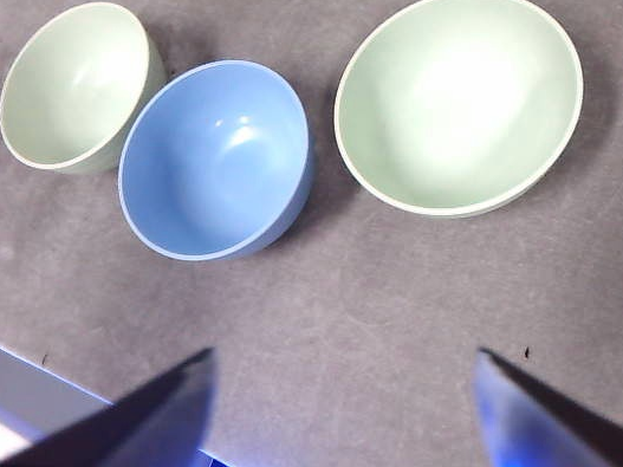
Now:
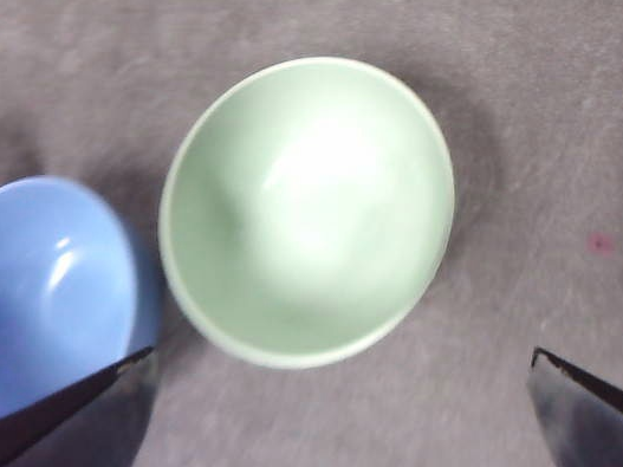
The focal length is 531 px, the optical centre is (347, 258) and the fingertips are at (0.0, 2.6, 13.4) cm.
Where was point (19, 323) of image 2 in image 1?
[193, 178]
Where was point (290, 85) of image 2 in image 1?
[446, 14]
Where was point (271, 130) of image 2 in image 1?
[422, 51]
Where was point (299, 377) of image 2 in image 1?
[413, 251]
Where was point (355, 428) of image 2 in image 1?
[454, 294]
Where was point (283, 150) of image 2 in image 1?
[427, 70]
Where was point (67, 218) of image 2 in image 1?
[253, 96]
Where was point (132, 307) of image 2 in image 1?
[301, 172]
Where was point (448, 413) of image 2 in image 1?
[536, 291]
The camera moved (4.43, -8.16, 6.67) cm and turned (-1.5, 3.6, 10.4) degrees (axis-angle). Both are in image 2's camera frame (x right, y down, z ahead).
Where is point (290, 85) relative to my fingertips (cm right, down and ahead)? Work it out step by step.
Same point in image 1: (446, 14)
Lens distortion: small
Without the rotation = (446, 14) rotated by (1.5, -3.6, -10.4) degrees = (366, -12)
Parallax in y = -12 - 85 = -97 px
Pixels from centre = -12 - 258 = -270 px
Depth = (focal length * move down - pixels from centre * move ahead) / parallax = (531 * (-8.16) - (-270) * 6.67) / (-97) = (-4332.96 - (-1800.9)) / (-97) = -2532.06 / (-97) = 26.1 cm
Right of the camera = (x - centre x) * depth / focal length = (290 - 347) * 26.1 / 531 = -2.8 cm
Down from the camera = (y - centre y) * depth / focal length = (85 - 258) * 26.1 / 531 = -8.5 cm
From the fingertips = (right, down, depth) - fingertips = (-2.8, -8.5, 26.1) - (0.0, 2.6, 13.4) = (-2.8, -11.1, 12.7) cm
Between the fingers? no
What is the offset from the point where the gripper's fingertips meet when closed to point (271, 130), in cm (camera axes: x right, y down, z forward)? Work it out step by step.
Same point in image 1: (422, 51)
Lens distortion: small
Without the rotation = (422, 51) rotated by (1.5, -3.6, -10.4) degrees = (349, 29)
Parallax in y = 29 - 130 = -101 px
Pixels from centre = 29 - 258 = -229 px
Depth = (focal length * move down - pixels from centre * move ahead) / parallax = (531 * (-8.16) - (-229) * 6.67) / (-101) = (-4332.96 - (-1527.43)) / (-101) = -2805.53 / (-101) = 27.8 cm
Right of the camera = (x - centre x) * depth / focal length = (271 - 347) * 27.8 / 531 = -4.0 cm
Down from the camera = (y - centre y) * depth / focal length = (130 - 258) * 27.8 / 531 = -6.7 cm
From the fingertips = (right, down, depth) - fingertips = (-4.0, -6.7, 27.8) - (0.0, 2.6, 13.4) = (-4.0, -9.3, 14.4) cm
Between the fingers? no
